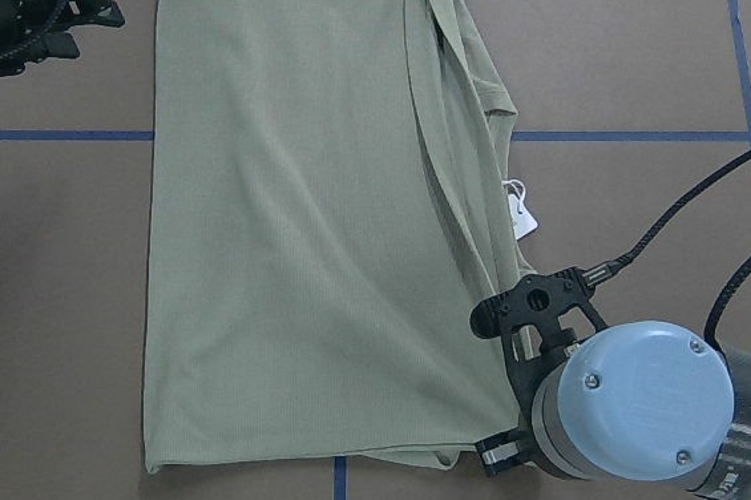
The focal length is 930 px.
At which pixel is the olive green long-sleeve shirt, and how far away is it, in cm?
(332, 125), 88.9 cm
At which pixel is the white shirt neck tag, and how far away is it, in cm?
(524, 222), 86.2 cm
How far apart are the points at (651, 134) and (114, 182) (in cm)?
51.9
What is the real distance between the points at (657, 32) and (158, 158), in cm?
51.2
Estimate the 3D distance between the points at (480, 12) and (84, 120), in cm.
41.0
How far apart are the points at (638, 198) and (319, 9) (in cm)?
36.6
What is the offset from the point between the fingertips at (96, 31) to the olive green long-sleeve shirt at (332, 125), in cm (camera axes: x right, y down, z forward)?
19.3, 6.3, 11.6
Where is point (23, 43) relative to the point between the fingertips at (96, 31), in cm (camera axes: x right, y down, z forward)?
-1.6, 3.7, -12.3
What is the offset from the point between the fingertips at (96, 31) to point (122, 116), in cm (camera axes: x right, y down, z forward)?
-1.1, 5.3, 12.8
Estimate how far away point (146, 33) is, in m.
0.936
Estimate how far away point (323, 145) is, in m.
0.881
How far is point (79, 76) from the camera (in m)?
0.922
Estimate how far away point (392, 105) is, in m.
0.902
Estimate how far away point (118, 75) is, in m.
0.925
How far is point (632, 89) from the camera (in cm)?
92.5
